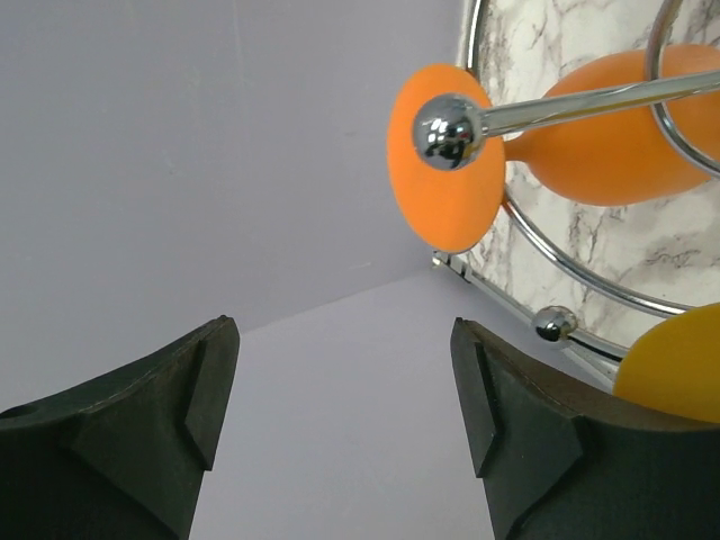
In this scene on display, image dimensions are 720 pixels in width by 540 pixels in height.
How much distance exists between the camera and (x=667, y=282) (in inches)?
13.83

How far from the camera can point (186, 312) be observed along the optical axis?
471mm

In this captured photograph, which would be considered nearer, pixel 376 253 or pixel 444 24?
pixel 444 24

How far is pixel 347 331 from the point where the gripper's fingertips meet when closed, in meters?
0.389

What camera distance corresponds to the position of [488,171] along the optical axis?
0.515ft

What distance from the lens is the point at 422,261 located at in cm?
63.7

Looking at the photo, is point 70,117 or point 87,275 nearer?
point 70,117

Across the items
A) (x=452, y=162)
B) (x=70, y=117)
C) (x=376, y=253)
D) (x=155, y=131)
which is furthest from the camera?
(x=376, y=253)

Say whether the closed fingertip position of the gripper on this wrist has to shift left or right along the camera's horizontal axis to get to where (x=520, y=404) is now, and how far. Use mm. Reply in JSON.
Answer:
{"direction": "right", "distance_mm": 39}

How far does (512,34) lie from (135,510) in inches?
18.27

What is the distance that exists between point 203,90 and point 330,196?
17.4 centimetres

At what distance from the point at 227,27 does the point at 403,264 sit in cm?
36.1

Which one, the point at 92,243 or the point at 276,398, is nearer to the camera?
the point at 92,243

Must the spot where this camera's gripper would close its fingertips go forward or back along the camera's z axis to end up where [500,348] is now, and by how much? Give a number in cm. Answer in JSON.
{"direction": "back", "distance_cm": 3.5}

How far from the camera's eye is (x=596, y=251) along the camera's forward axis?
1.307 ft

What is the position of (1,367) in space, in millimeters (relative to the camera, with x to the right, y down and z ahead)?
(-330, 84, 397)

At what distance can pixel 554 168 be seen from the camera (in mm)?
195

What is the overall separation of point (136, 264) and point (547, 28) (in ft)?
1.414

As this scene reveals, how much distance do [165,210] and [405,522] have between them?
344 mm

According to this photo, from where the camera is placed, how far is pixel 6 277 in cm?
36.5

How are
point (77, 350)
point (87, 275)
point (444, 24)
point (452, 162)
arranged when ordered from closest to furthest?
point (452, 162)
point (87, 275)
point (77, 350)
point (444, 24)

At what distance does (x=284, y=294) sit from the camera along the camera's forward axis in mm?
533

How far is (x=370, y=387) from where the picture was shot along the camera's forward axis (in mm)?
464

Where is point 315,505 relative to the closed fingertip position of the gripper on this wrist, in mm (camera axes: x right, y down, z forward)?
(-33, 170, 211)

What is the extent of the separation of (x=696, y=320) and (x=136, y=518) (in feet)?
0.397

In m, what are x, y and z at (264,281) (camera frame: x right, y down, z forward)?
(-0.114, 0.007, 0.508)

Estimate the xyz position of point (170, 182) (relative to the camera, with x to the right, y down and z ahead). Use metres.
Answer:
(-0.177, -0.085, 0.401)
